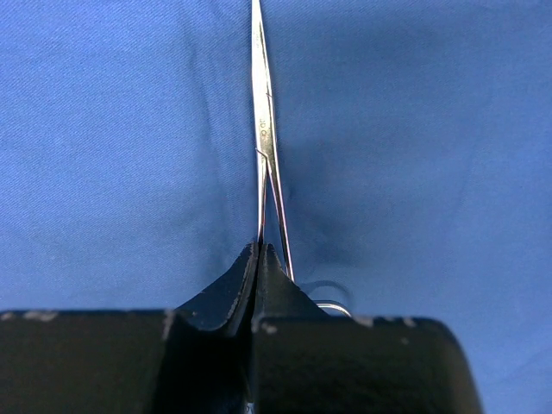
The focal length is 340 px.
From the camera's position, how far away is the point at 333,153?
0.455ft

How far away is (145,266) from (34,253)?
4.9cm

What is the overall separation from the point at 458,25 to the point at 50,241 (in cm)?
18.7

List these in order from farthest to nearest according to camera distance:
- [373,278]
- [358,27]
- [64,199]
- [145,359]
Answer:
[373,278]
[64,199]
[358,27]
[145,359]

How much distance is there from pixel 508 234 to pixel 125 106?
0.576 feet

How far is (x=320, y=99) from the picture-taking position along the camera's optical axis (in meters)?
0.130

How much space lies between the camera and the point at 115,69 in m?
0.123

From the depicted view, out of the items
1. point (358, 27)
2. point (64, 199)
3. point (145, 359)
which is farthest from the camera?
point (64, 199)

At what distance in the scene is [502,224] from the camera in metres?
0.154

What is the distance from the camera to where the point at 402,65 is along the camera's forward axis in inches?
4.97

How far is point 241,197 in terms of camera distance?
0.144 m

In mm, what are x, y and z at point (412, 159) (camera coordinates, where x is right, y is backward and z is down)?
(58, -141, -22)

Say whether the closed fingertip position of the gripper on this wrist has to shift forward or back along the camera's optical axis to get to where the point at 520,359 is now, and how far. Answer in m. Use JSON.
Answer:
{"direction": "forward", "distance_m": 0.038}

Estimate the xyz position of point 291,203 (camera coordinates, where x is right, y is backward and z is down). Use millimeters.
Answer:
(8, -146, -3)

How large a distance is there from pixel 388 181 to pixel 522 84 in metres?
0.062

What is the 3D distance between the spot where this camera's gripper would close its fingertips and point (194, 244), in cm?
3.1

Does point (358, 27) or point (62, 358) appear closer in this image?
point (62, 358)

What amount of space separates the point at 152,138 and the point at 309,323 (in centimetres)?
12.0

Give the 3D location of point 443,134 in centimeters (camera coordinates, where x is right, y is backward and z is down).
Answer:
(6.9, -13.7, -3.1)

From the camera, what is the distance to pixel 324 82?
12.8 cm

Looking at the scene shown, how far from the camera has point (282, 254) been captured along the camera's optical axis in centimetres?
15.6

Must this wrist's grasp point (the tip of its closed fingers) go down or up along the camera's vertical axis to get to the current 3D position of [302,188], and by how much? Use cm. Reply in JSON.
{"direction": "up", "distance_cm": 2.7}

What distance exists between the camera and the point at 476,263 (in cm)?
16.2

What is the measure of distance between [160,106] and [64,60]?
37 millimetres

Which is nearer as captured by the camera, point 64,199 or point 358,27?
point 358,27

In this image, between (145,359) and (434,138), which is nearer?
(145,359)

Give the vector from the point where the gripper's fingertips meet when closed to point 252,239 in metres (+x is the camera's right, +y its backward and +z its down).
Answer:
(-0.005, -0.003, -0.004)
